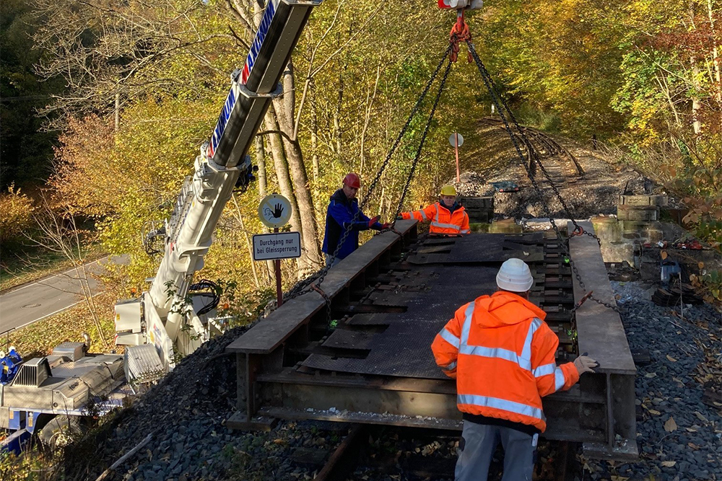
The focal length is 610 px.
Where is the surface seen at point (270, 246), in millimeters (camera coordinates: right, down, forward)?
(-1122, 72, 7570)

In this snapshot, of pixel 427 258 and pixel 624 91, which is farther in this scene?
pixel 624 91

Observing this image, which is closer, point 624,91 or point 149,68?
point 149,68

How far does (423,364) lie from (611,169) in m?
16.9

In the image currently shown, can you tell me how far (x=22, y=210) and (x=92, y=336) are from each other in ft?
36.0

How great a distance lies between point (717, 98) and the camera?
14.3 m

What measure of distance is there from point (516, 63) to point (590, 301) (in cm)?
2621

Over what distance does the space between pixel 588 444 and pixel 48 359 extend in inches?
466

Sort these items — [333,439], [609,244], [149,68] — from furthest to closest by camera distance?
[149,68] > [609,244] > [333,439]

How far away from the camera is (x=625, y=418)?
375 cm

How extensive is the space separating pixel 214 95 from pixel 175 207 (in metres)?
6.68

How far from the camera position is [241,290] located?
2061 centimetres

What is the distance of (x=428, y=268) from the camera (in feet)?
24.4

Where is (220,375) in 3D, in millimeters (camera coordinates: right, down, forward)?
(-1410, 1355, 6137)

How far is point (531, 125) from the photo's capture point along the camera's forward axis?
34.7 meters

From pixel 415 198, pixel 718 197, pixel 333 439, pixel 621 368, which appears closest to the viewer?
pixel 621 368

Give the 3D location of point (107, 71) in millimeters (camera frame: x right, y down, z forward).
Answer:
(-6187, -4148, 14945)

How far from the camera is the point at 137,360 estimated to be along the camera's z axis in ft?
34.4

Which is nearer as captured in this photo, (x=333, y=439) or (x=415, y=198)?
(x=333, y=439)

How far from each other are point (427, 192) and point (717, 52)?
27.2 ft

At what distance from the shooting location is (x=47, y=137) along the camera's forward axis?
113ft

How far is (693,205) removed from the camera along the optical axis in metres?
8.45

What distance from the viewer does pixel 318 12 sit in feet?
47.0
